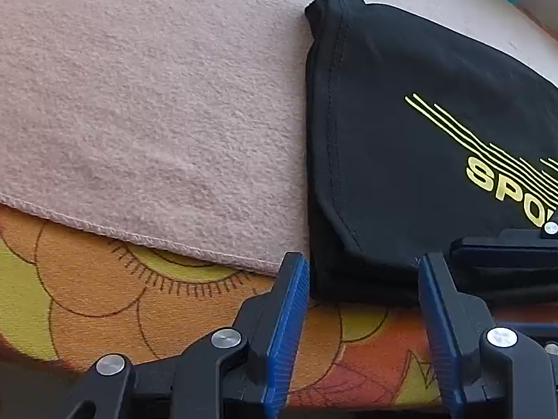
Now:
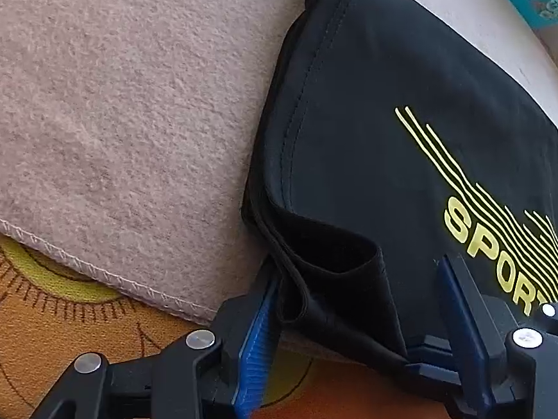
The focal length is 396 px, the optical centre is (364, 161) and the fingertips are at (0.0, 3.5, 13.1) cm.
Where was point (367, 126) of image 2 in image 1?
[387, 114]
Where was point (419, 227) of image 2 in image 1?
[449, 185]
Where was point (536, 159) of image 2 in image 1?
[541, 115]
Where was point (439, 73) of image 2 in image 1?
[435, 62]
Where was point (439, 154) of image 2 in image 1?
[452, 125]
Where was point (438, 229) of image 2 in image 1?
[465, 183]
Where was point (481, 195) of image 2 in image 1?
[496, 152]
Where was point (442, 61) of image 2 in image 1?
[436, 52]
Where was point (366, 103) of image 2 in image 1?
[381, 97]
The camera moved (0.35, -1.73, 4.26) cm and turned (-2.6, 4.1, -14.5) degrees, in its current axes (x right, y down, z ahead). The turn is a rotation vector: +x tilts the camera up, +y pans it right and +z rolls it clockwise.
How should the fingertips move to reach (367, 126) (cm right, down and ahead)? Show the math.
In image 1: (387, 114)
Lens distortion: small
Without the rotation = (387, 114) rotated by (2.6, -4.1, 14.5) degrees = (372, 100)
Disparity in y = 100 - 126 = -26 px
Pixels from centre = 100 - 161 = -61 px
Depth = (focal length · move down - pixels from centre · move ahead) / disparity = (396 · (-1.73) - (-61) · 4.26) / (-26) = (-685.08 - (-259.86)) / (-26) = -425.22 / (-26) = 16.4 cm
Right of the camera = (x - centre x) · depth / focal length = (367 - 364) · 16.4 / 396 = 0.1 cm
Down from the camera = (y - centre y) · depth / focal length = (126 - 161) · 16.4 / 396 = -1.4 cm
Offset = (right, down, depth) - fingertips = (0.1, -1.4, 16.4) - (0.0, 3.5, 13.1) = (0.1, -4.9, 3.3) cm
Would closing now pinch that exact spot? no
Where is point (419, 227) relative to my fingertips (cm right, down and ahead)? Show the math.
In image 1: (449, 185)
Lens distortion: small
Without the rotation = (449, 185) rotated by (2.6, -4.1, 14.5) degrees = (414, 184)
Disparity in y = 184 - 227 = -43 px
Pixels from centre = 184 - 161 = 23 px
Depth = (focal length · move down - pixels from centre · move ahead) / disparity = (396 · (-1.73) - 23 · 4.26) / (-43) = (-685.08 - 97.98) / (-43) = -783.06 / (-43) = 18.2 cm
Right of the camera = (x - centre x) · depth / focal length = (419 - 364) · 18.2 / 396 = 2.5 cm
Down from the camera = (y - centre y) · depth / focal length = (227 - 161) · 18.2 / 396 = 3.0 cm
Offset = (right, down, depth) - fingertips = (2.5, 3.0, 18.2) - (0.0, 3.5, 13.1) = (2.5, -0.5, 5.1) cm
Would closing now pinch that exact spot? no
